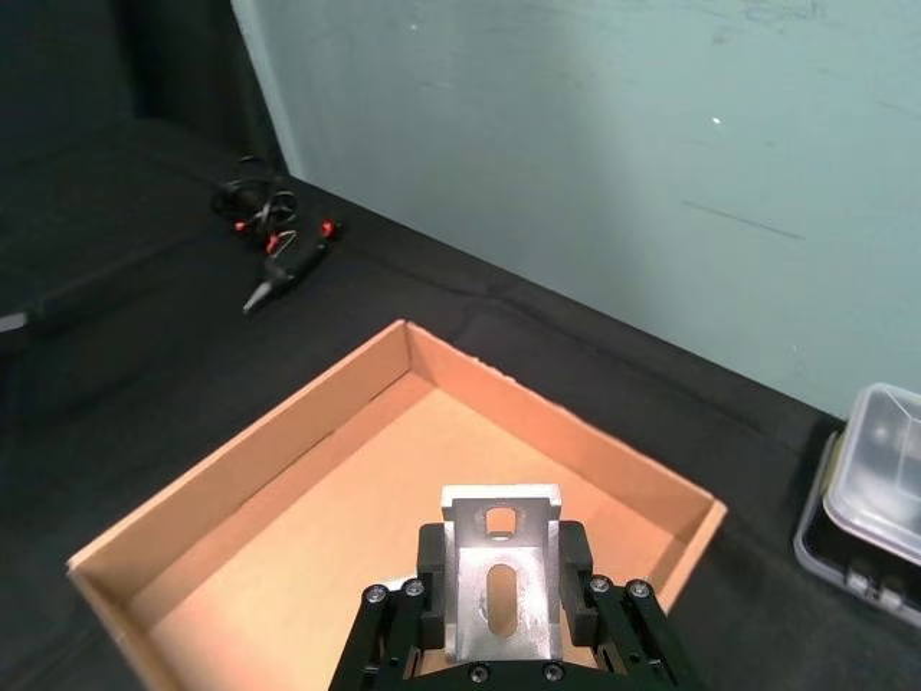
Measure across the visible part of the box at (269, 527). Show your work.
Physical span ≈ 25.1 cm
Endpoints: (69, 575), (621, 443)
Apparent span = √((621 − 69)² + (575 − 443)²) = 568 px
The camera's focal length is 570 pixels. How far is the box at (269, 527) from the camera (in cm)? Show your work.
Distance from the camera = focal length × physical span ÷ apparent span = 570 × 25.1 ÷ 568 = 25.2 cm
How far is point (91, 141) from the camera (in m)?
0.662
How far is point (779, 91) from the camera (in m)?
0.494
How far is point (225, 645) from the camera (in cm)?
24.9
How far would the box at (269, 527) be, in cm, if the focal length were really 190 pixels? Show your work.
Distance from the camera = focal length × physical span ÷ apparent span = 190 × 25.1 ÷ 568 = 8.4 cm
